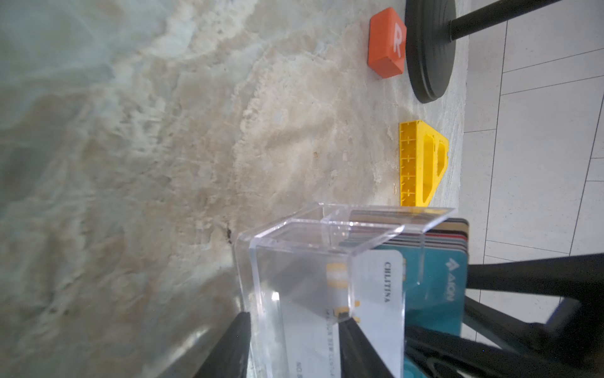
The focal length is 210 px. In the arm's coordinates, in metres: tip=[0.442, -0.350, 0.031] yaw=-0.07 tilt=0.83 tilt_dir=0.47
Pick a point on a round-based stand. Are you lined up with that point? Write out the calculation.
Round-based stand: at (428, 14)
Spot straight below the gripper: (274, 310)
Gap right in the picture ≈ 0.193 m
Gap up in the picture ≈ 0.214 m
Picture right, in the arm's axes = (cos(yaw), sin(yaw)) = (cos(-0.07), sin(-0.07)) = (0.998, -0.070)
Picture up, in the arm's axes = (-sin(yaw), cos(yaw)) = (0.070, 0.998)
Move = gap right × picture right + gap up × picture up = 0.193 × (0.998, -0.070) + 0.214 × (0.070, 0.998) = (0.208, 0.200) m
Target = tip + move = (0.442, -0.350) + (0.208, 0.200) = (0.650, -0.150) m
Length of the move = √(0.208² + 0.200²) = 0.289 m
Lined up (within 0.02 m)? 0.289 ≥ 0.02, so no
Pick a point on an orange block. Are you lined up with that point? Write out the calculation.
Orange block: at (387, 26)
Spot straight below the gripper: (274, 310)
Gap right in the picture ≈ 0.102 m
Gap up in the picture ≈ 0.164 m
Picture right, in the arm's axes = (cos(yaw), sin(yaw)) = (cos(-0.07), sin(-0.07)) = (0.998, -0.070)
Picture up, in the arm's axes = (-sin(yaw), cos(yaw)) = (0.070, 0.998)
Move = gap right × picture right + gap up × picture up = 0.102 × (0.998, -0.070) + 0.164 × (0.070, 0.998) = (0.113, 0.157) m
Target = tip + move = (0.442, -0.350) + (0.113, 0.157) = (0.555, -0.193) m
Length of the move = √(0.113² + 0.157²) = 0.193 m
Lined up (within 0.02 m)? 0.193 ≥ 0.02, so no
